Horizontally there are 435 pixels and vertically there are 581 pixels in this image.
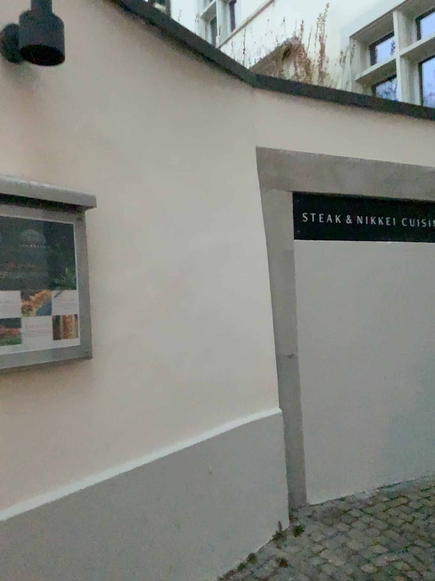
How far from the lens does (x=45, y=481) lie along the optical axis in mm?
1545

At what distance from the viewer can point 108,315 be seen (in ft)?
5.92

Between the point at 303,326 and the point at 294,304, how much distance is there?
0.15 m

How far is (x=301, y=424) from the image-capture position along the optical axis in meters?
2.81

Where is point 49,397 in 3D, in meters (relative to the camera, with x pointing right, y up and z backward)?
(-0.55, -0.37, -1.58)

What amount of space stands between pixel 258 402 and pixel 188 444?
56 centimetres

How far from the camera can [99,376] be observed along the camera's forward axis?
1.75 meters

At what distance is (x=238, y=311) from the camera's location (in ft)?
8.05

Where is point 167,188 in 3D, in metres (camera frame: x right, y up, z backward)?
(-0.22, 0.43, -2.15)

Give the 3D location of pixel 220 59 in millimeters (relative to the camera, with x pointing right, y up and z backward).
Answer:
(17, 1170, -2500)

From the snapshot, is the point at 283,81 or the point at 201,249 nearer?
the point at 201,249

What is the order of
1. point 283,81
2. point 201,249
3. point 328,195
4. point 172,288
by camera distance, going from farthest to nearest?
point 328,195, point 283,81, point 201,249, point 172,288

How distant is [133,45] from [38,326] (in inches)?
50.3

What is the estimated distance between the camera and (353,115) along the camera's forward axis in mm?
3086

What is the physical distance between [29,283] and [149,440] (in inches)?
32.4

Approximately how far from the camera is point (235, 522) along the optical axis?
7.37ft

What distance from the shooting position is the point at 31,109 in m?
1.59

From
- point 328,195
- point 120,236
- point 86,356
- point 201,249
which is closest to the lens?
point 86,356

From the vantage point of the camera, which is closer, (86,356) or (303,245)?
(86,356)

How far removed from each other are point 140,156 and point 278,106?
3.85 ft

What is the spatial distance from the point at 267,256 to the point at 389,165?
1163 mm

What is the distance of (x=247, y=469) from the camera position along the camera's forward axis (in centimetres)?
234

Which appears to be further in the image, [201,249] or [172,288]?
[201,249]
